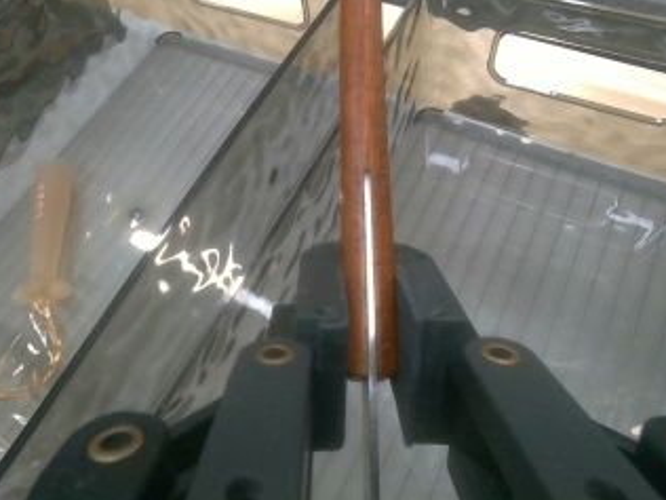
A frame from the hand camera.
Could you figure out which of the surface at x=492, y=112 and the surface at x=135, y=404 is farther away? Answer in a sentence.
Between the surface at x=492, y=112 and the surface at x=135, y=404, the object deeper in the scene is the surface at x=492, y=112.
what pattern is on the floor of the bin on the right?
thin parallel lines
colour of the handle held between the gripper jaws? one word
brown
The surface at x=11, y=393 from the surface at x=146, y=290, distance? (Unit: mm) Answer in a sentence.
The surface at x=11, y=393 and the surface at x=146, y=290 sit about 118 mm from each other.
I need the actual distance from the brown handle at x=361, y=123 to the surface at x=597, y=292, not the on-screen one. (Unit: mm) Answer in a sentence.
In the real scene, the brown handle at x=361, y=123 and the surface at x=597, y=292 are separated by 164 mm, point to point.
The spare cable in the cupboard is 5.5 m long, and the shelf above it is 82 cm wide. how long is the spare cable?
The spare cable is 5.5 m long.
How much distance separates the camera from the brown handle at x=361, y=123? (Unit: mm) Answer in a sentence.
Relative to the camera, the brown handle at x=361, y=123 sits at a depth of 95 mm.
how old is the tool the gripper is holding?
can't tell from the photo
